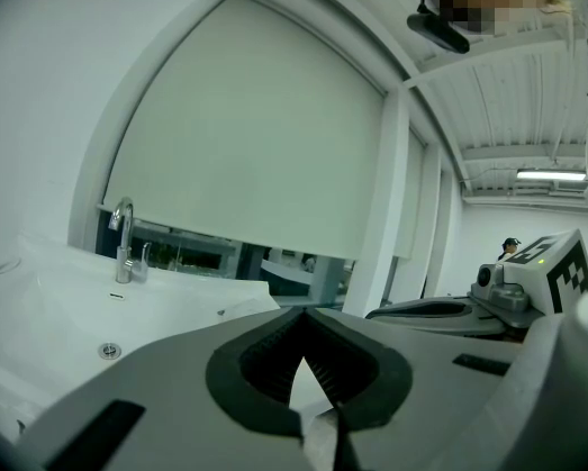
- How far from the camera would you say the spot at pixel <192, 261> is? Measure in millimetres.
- Roughly 1224 millimetres from the viewpoint.
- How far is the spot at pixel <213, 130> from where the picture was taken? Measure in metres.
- It's about 0.66 metres away.
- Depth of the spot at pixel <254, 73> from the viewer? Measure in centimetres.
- 67 centimetres, roughly.
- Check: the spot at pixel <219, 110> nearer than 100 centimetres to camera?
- yes
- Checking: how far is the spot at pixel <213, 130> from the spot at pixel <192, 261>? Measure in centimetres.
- 98 centimetres
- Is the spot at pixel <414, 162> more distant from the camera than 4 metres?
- no
